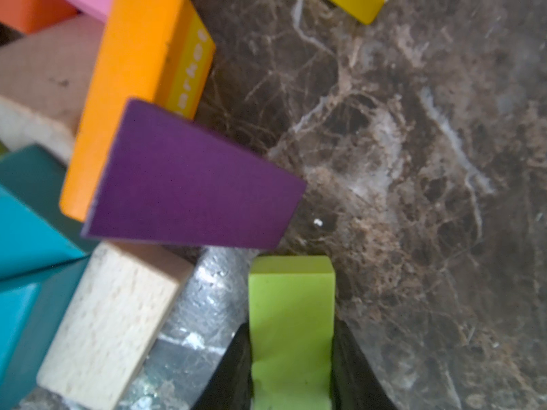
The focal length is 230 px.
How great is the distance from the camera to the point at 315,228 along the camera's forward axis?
90 millimetres

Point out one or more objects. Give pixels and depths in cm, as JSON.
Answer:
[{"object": "purple block", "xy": [193, 188], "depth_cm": 5.9}, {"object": "green block", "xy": [291, 301], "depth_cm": 7.9}]

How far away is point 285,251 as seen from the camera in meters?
0.09

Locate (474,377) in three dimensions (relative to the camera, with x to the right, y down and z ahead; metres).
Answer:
(0.092, 0.074, 0.098)

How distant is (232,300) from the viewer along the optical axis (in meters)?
0.10

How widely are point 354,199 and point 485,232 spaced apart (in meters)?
0.06

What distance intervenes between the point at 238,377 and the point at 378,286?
61 millimetres

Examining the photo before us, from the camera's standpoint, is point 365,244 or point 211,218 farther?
point 365,244

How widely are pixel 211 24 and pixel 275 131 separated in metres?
0.04

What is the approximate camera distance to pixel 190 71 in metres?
0.07

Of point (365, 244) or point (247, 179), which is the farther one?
point (365, 244)

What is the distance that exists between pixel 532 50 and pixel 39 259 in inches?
6.97

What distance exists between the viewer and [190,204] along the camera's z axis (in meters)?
0.06

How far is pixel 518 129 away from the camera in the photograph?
79 mm

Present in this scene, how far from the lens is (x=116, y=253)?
0.08 m

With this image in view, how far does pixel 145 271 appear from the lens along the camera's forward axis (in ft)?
0.27

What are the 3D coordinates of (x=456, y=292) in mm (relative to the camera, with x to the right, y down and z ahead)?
(78, 35, 91)
